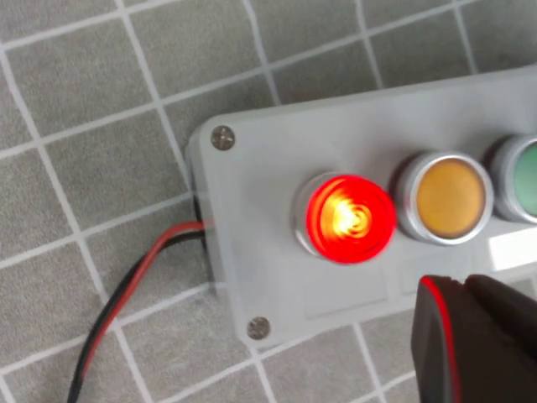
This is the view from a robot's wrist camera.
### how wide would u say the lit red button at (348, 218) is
About 2.5 cm.

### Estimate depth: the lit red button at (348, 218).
Roughly 13.6 cm.

